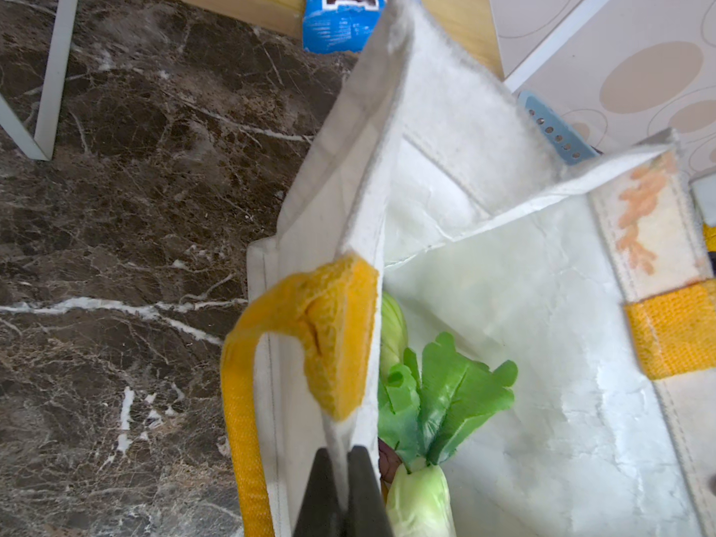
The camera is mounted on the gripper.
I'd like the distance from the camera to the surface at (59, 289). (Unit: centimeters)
Estimated at 22.2 centimeters.
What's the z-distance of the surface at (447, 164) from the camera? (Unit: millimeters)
Close to 155 millimeters.
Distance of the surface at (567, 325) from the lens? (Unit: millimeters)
About 207 millimeters from the camera.
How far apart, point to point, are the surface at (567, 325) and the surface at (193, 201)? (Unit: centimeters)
About 28.6 centimeters apart.
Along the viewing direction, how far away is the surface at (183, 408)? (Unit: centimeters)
Somewhere near 23.6 centimeters.
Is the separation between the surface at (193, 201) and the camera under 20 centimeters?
no
